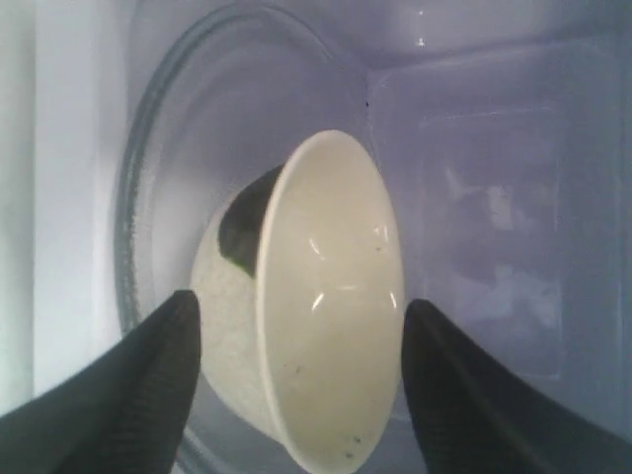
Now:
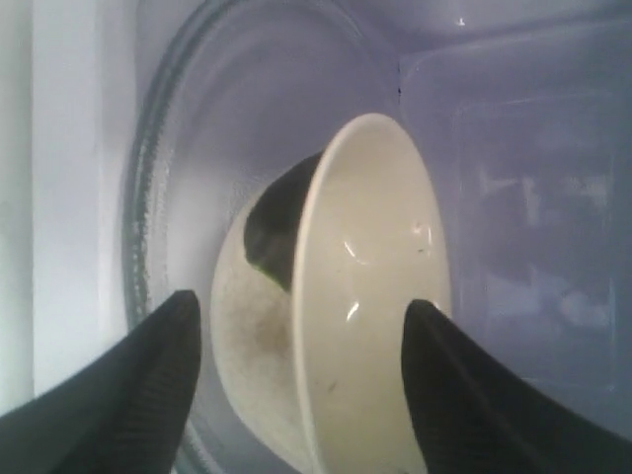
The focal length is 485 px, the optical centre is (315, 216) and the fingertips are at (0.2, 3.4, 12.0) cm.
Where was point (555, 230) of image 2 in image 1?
[516, 234]
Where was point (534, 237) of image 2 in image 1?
[496, 241]
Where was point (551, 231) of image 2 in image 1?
[512, 236]
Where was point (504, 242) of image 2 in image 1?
[469, 245]
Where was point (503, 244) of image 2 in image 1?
[468, 247]
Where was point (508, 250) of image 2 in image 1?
[472, 252]
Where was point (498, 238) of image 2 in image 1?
[463, 241]
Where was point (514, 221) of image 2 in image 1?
[477, 226]
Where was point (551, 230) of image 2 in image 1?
[512, 235]
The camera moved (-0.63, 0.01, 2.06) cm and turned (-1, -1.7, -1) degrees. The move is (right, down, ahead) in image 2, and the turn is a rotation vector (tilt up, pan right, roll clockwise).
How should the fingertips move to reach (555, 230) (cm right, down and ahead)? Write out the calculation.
Match in image 1: (516, 234)
Lens distortion: small
Without the rotation = (516, 234) rotated by (1, 1.7, 1) degrees = (533, 229)
Shift in x = 533 - 555 = -22 px
Pixels from centre = 533 - 315 = 218 px
Depth = (focal length * move right - pixels from centre * move ahead) / shift = (485 * (-0.63) - 218 * 2.06) / (-22) = (-305.55 - 449.08) / (-22) = -754.63 / (-22) = 34.3 cm
Right of the camera: about 16.8 cm
Down from the camera: about 1.0 cm
From the fingertips = (right, down, depth) - fingertips = (16.8, 1.0, 34.3) - (0.2, 3.4, 12.0) = (16.6, -2.4, 22.3) cm
Would the fingertips close on that exact spot? no
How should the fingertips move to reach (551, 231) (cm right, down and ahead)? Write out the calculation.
Match in image 1: (512, 236)
Lens distortion: small
Without the rotation = (512, 236) rotated by (1, 1.7, 1) degrees = (529, 231)
Shift in x = 529 - 551 = -22 px
Pixels from centre = 529 - 315 = 214 px
Depth = (focal length * move right - pixels from centre * move ahead) / shift = (485 * (-0.63) - 214 * 2.06) / (-22) = (-305.55 - 440.84) / (-22) = -746.39 / (-22) = 33.9 cm
Right of the camera: about 16.4 cm
Down from the camera: about 1.1 cm
From the fingertips = (right, down, depth) - fingertips = (16.4, 1.1, 33.9) - (0.2, 3.4, 12.0) = (16.2, -2.3, 21.9) cm
Would the fingertips close on that exact spot? no
